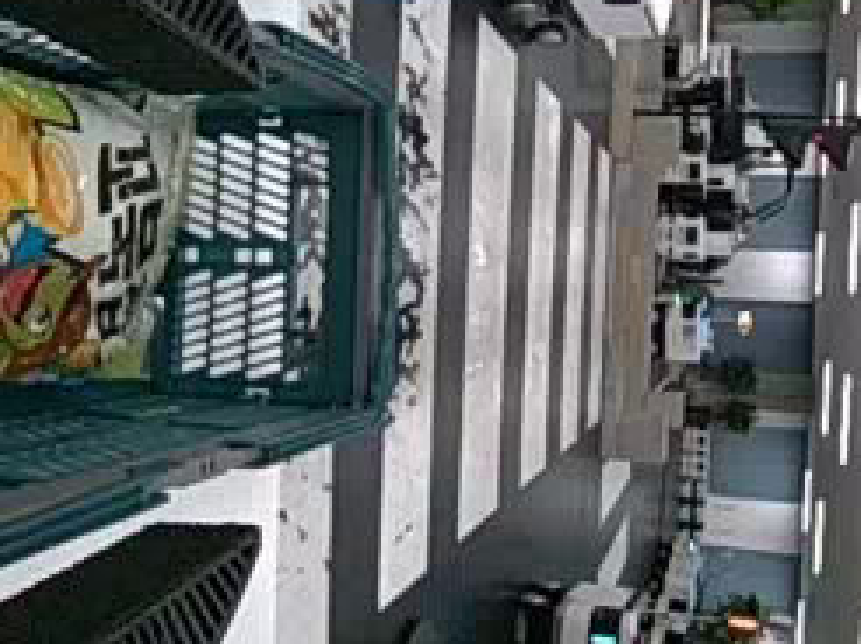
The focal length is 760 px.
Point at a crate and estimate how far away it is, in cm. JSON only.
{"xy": [54, 488], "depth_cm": 25.5}
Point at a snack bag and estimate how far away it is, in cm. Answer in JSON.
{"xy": [47, 162], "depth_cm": 33.9}
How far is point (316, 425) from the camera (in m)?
0.397
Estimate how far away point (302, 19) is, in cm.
192.3
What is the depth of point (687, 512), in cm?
1353.7
